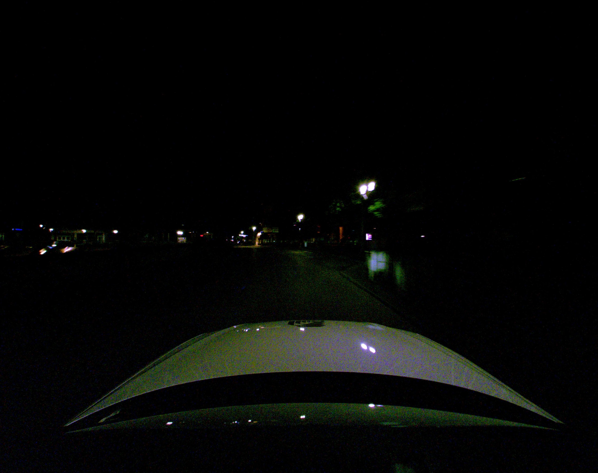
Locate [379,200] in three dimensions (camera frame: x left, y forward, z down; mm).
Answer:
(-6266, 18464, -2828)

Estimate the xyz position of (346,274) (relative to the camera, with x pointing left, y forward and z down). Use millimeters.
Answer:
(-1658, 8506, 1484)

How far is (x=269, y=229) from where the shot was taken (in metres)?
52.7

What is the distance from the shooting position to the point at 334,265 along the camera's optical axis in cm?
1196

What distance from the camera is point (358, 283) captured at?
6.97 m

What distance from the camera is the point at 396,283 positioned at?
6.70m

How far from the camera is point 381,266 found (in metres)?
9.25

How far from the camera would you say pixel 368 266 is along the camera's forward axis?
30.0 ft

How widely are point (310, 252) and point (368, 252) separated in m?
13.5

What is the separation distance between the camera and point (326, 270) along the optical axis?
10371 millimetres

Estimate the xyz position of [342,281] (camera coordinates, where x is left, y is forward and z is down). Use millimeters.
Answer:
(-1339, 7730, 1565)

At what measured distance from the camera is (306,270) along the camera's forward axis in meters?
10.5

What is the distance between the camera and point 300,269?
11.0 meters

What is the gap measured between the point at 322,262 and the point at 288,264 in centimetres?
210

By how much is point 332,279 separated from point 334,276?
725 millimetres
